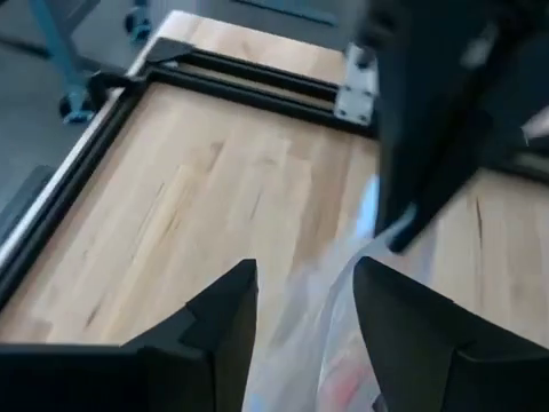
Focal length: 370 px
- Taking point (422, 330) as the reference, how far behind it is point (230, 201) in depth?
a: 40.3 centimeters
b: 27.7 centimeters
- a
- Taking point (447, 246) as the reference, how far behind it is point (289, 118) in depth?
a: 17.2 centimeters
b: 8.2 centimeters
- b
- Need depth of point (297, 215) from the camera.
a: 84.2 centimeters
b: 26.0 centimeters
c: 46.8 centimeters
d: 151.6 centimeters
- c
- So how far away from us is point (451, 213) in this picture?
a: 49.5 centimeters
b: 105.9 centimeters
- a
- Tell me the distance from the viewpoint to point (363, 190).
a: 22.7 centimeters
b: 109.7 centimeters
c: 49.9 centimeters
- c
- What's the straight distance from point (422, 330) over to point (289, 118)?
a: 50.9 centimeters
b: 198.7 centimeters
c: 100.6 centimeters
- a
